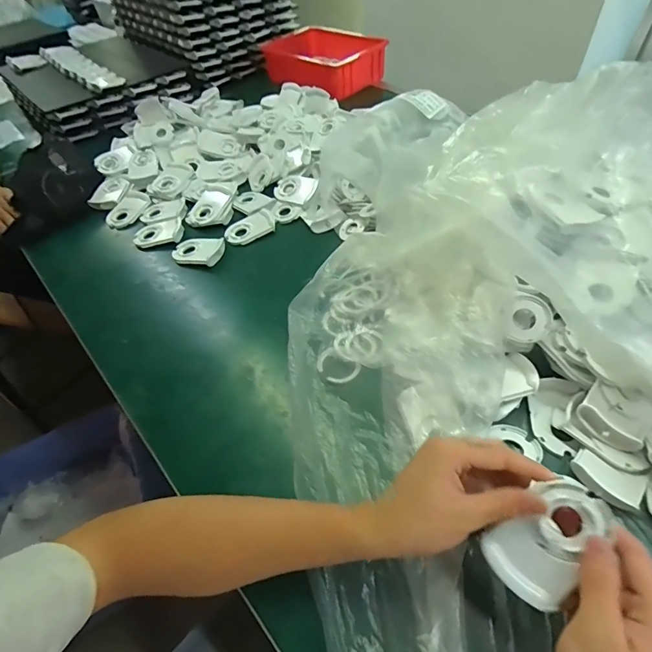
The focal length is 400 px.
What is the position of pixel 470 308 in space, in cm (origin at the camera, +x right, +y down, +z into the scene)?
(15.4, -1.9, 42.3)

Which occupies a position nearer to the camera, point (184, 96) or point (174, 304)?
point (174, 304)

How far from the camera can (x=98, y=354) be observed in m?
0.504

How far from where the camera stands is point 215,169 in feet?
2.595

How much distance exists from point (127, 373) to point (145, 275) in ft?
0.629

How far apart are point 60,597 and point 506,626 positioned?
0.324 meters

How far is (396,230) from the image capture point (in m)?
0.463

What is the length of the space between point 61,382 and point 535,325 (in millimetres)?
1738

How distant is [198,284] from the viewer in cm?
59.4

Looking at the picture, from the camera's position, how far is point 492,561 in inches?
11.15

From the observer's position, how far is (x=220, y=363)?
0.500 meters

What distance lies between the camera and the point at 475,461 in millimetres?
289

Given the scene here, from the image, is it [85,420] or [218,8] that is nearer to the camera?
[218,8]

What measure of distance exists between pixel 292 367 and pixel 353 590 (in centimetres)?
21.7

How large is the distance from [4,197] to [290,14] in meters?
0.955

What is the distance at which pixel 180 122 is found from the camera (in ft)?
2.867

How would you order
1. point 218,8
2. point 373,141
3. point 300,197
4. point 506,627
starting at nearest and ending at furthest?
1. point 506,627
2. point 373,141
3. point 300,197
4. point 218,8

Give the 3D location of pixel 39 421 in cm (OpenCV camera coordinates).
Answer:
(-116.0, 38.6, 160.6)

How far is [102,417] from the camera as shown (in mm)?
1179

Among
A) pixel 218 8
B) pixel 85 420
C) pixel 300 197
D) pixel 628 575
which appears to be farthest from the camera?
pixel 85 420

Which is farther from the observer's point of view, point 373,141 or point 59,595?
point 373,141

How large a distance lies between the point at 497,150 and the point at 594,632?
42.9cm

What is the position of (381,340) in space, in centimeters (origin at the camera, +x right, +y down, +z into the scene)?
(6.7, 1.8, 48.2)
